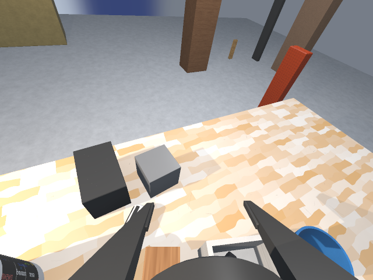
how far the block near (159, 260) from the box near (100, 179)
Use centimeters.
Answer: 14.0 centimeters.
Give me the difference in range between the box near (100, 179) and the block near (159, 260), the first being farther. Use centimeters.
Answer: 4.0 centimeters.
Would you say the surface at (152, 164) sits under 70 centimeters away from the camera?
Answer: Yes.
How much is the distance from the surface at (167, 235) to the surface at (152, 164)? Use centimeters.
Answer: 11.7 centimeters.
